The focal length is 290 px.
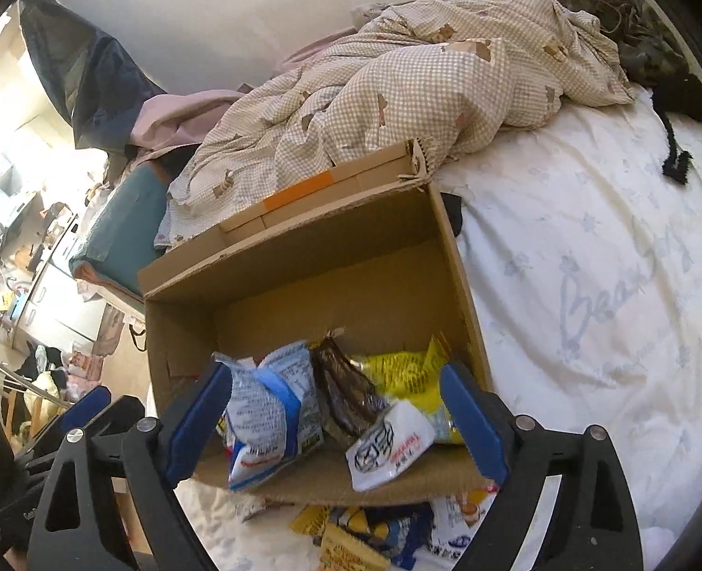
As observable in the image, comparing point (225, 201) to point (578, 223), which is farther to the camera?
point (225, 201)

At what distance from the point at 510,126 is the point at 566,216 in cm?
19.3

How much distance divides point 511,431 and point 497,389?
0.519ft

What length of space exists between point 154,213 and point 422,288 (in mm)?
742

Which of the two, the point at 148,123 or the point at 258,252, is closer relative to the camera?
the point at 258,252

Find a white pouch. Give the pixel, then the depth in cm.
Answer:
[389, 443], 17.3 cm

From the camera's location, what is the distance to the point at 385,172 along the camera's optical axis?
0.321m

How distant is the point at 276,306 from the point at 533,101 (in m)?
0.438

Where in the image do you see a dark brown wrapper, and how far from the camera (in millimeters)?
[342, 391], 213 millimeters

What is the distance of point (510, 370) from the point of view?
20.9 centimetres

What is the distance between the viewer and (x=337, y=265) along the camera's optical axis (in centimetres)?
26.9

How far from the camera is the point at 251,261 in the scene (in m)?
0.217

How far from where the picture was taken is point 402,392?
0.192 m

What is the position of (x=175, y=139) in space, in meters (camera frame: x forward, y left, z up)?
(0.714, 0.558, 0.475)

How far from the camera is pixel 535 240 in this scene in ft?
0.817

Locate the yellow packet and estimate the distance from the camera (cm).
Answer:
(407, 382), 19.1 cm

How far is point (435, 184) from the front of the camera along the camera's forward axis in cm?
15.6

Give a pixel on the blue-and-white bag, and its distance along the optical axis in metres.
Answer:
(267,419), 0.175 metres

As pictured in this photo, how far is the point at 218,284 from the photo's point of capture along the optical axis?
0.247 metres

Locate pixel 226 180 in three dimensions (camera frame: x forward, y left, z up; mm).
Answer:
(554, 268, 228)
